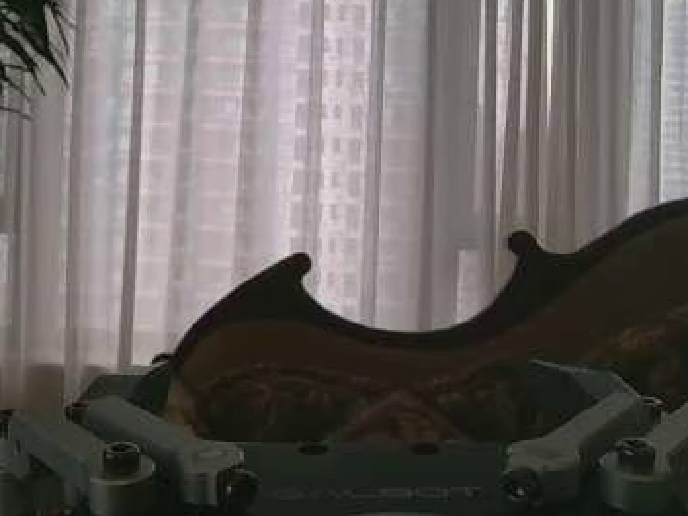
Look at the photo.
what is the distance from camera to the spot at pixel column 174, row 129 minus the distance to the spot at pixel column 397, row 397
(a) 1.03 metres
(b) 2.09 metres
(c) 0.73 metres
(d) 1.47 metres
=> (c)
Estimate depth: the spot at pixel column 114, row 86.
(a) 2.36 metres
(b) 1.08 metres
=> (a)
What's the depth of the spot at pixel column 81, row 278 in this frame?
(a) 3.52 metres
(b) 2.39 metres
(c) 1.62 metres
(d) 5.18 metres
=> (b)
I need the actual distance from the spot at pixel column 397, row 397 to the spot at pixel column 298, row 212, not the on-screen one.
(a) 0.93 metres
(b) 2.01 metres
=> (a)
Let me know whether the spot at pixel column 542, row 36 is farther from the camera than 3 metres.
(a) No
(b) Yes
=> (a)
Is the gap between the camera and the spot at pixel column 298, row 212 smaller than 5 metres?
(a) Yes
(b) No
=> (a)
